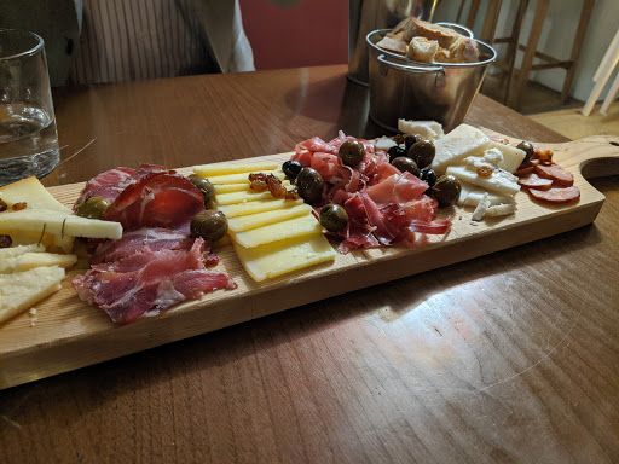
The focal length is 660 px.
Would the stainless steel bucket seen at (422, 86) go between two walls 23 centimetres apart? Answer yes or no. Yes.
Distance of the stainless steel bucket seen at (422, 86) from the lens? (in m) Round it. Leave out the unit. 0.62
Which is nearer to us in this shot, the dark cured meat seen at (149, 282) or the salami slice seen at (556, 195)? dark cured meat
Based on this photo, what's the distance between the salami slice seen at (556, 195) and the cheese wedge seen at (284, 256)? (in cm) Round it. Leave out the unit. 24
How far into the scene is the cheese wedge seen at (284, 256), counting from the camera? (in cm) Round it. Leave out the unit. 44
